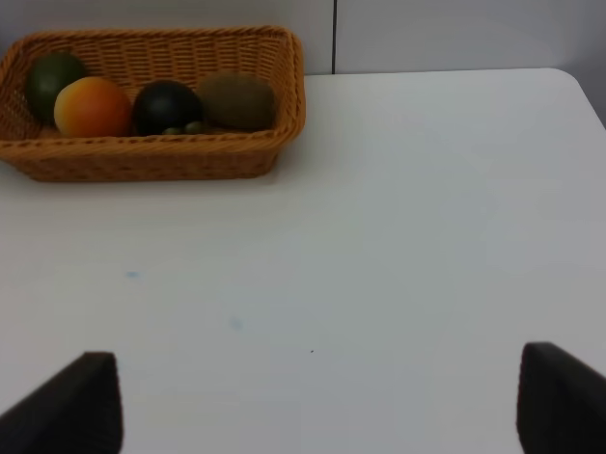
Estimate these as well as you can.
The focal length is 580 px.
> What is the depth value of the spot at (277, 358)? Reply in plain English.
In camera coordinates, the spot at (277, 358) has a depth of 42.0 cm.
> Camera distance of the spot at (172, 108)? Reply in plain English.
The estimated depth of the spot at (172, 108) from the camera is 52.0 cm.
> the spot at (401, 69) vs the spot at (140, 346), which is further away
Reply in plain English.
Looking at the spot at (401, 69) and the spot at (140, 346), the one further back is the spot at (401, 69).
